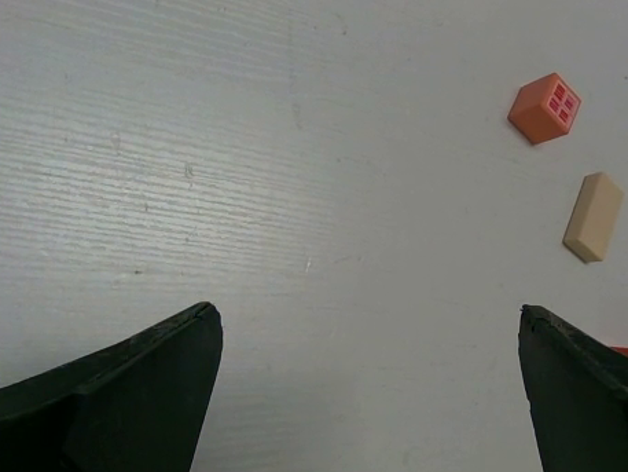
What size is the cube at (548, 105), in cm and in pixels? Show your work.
Real span ~ 4.1 cm
Opposite edges: (522, 133), (568, 86)
Span in pixels = sqrt((568 - 522)**2 + (133 - 86)**2) = 66 px
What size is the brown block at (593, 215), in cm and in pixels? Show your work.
Real span ~ 6.4 cm
Opposite edges: (580, 257), (607, 176)
Span in pixels = sqrt((607 - 580)**2 + (257 - 176)**2) = 85 px
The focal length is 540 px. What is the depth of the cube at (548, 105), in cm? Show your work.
Distance from the camera = focal length * real span / span in pixels = 540 * 4.1 / 66 = 33.5 cm
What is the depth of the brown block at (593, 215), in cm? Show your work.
Distance from the camera = focal length * real span / span in pixels = 540 * 6.4 / 85 = 40.7 cm
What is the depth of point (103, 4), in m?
0.24
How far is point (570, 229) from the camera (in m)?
0.38
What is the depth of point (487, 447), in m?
0.33
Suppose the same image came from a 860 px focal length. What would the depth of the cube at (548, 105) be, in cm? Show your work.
Distance from the camera = focal length * real span / span in pixels = 860 * 4.1 / 66 = 53.4 cm
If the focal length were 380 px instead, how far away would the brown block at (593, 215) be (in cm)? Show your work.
Distance from the camera = focal length * real span / span in pixels = 380 * 6.4 / 85 = 28.6 cm
